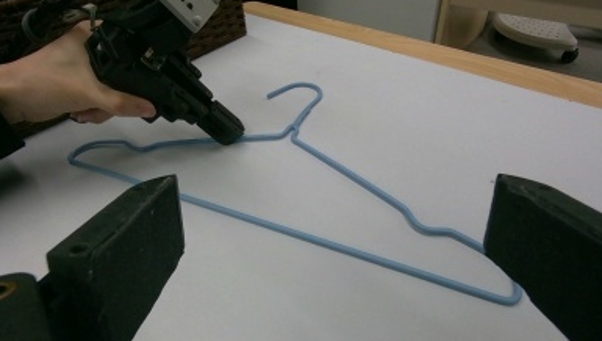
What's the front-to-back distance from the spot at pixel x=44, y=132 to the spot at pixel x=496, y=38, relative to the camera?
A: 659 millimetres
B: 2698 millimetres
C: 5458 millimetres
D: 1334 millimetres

D

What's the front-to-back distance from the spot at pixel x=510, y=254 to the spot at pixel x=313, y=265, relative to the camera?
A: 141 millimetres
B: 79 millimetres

A

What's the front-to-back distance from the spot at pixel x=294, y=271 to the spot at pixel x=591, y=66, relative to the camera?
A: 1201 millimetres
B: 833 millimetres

A

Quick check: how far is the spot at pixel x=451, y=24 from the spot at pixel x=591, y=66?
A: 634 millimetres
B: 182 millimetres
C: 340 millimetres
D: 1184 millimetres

A

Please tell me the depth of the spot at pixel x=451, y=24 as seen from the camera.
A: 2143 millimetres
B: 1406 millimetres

B

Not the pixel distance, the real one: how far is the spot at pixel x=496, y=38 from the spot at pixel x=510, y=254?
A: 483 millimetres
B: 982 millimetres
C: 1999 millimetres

C

